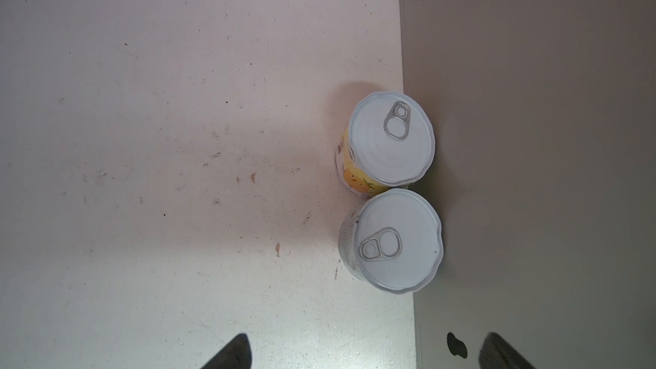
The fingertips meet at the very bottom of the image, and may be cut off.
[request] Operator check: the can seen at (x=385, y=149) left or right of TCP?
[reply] Right.
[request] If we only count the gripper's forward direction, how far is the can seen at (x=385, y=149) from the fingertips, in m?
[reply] Looks like 0.138 m.
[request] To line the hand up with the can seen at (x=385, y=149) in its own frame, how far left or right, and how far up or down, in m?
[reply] You'd move 0.020 m to the right and 0.035 m up.
